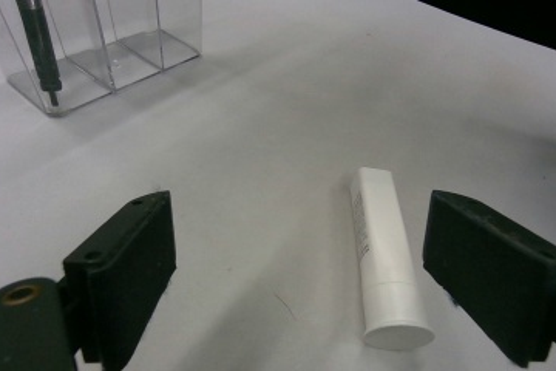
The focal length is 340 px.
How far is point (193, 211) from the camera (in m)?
0.17
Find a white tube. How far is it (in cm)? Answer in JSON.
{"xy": [383, 262], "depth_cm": 14.4}
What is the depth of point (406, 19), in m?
0.40
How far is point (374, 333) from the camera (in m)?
0.13
